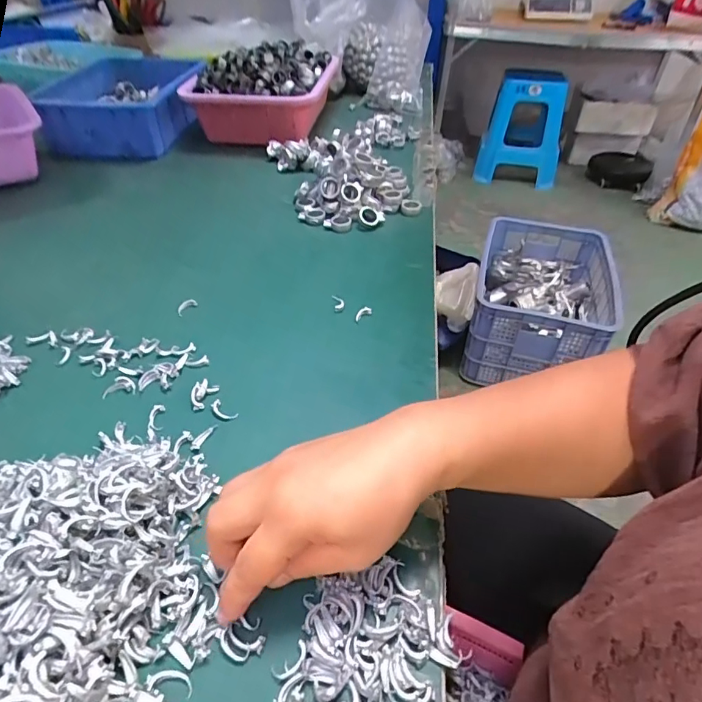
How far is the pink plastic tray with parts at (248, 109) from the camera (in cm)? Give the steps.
Edge pixels: (176, 91), (338, 70)
Real size ≈ 27.4 cm
Size in the image = √((338 − 176)² + (91 − 70)²) = 163 px
Focal length ≈ 470 px
Distance from the camera = focal length × real size ÷ size in the image = 470 × 27.4 ÷ 163 = 79.0 cm
